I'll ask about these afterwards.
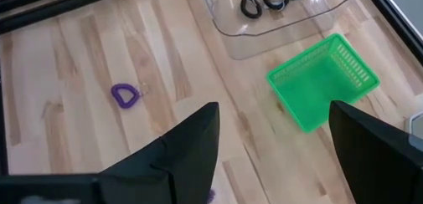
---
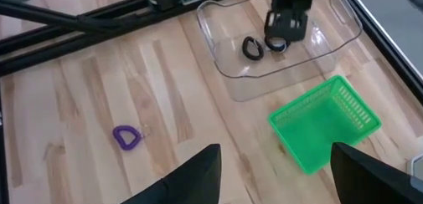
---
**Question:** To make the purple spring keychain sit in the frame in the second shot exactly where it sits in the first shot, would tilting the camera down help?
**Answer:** yes

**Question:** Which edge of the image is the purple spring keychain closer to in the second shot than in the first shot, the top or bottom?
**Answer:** bottom

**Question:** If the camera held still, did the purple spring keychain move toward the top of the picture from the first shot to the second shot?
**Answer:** no

